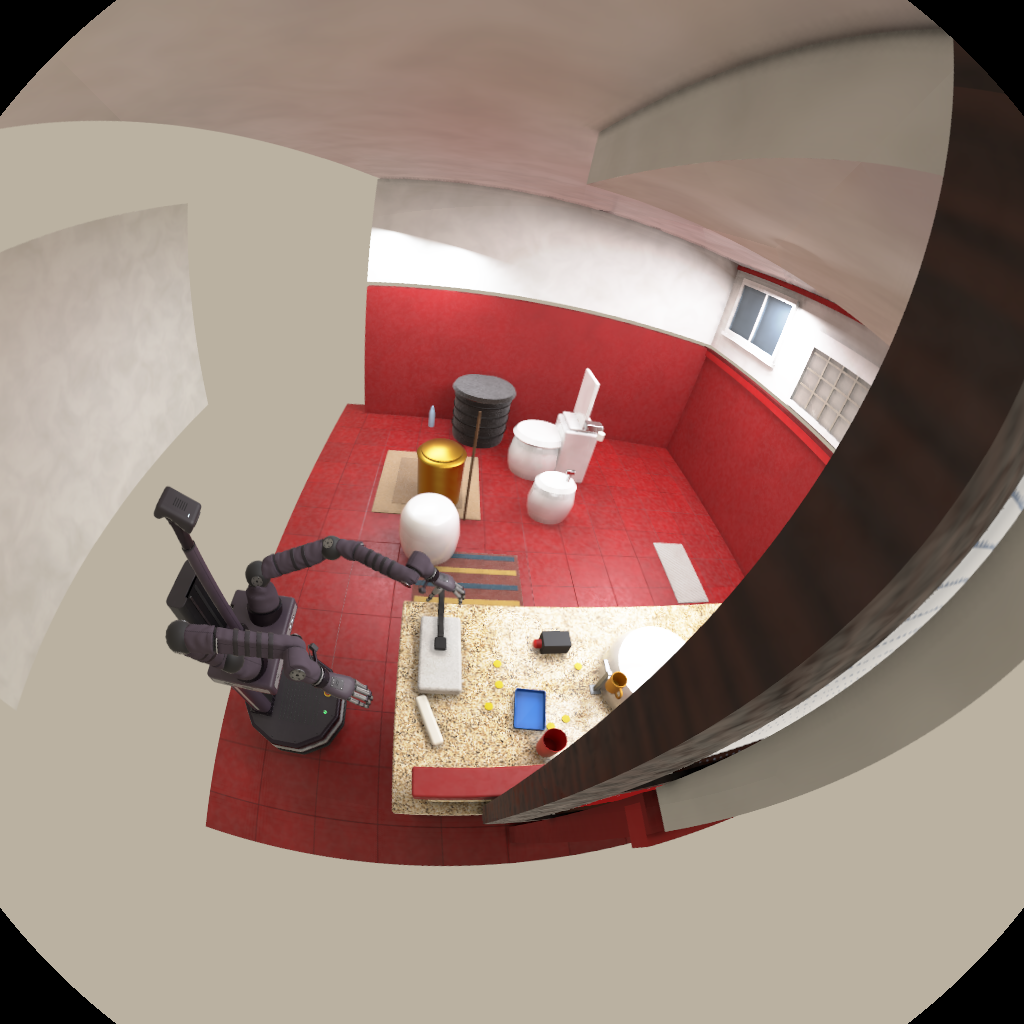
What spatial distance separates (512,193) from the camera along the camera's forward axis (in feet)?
9.923

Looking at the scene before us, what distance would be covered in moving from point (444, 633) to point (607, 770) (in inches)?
53.11

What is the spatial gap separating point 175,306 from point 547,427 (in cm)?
478.6

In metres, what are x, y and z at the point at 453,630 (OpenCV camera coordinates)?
(-0.256, 0.518, 1.639)

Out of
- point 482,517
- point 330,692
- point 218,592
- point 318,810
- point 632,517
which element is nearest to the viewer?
point 330,692

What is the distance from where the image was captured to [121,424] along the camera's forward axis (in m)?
2.515

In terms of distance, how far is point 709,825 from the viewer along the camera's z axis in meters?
0.601

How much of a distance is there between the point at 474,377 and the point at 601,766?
4.418 meters

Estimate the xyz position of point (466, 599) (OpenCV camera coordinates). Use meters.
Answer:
(-0.341, 0.655, 2.859)

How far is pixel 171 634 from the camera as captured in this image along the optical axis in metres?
0.730

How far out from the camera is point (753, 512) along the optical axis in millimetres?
3580

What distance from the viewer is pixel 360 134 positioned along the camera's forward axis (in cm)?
107.5

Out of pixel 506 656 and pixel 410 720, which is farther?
pixel 506 656

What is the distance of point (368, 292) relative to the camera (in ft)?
11.795

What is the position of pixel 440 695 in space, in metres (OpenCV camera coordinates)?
(-0.292, 0.748, 1.454)

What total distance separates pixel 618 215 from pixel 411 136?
9.848ft

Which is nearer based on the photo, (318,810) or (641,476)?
(318,810)

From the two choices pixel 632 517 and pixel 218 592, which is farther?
pixel 632 517

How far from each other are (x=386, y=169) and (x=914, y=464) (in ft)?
12.056

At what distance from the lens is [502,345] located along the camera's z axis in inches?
165.81

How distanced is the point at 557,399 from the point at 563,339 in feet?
2.629

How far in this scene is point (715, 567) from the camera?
12.009 feet

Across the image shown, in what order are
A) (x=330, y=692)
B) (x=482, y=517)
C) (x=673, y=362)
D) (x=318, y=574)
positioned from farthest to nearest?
(x=673, y=362) → (x=482, y=517) → (x=318, y=574) → (x=330, y=692)
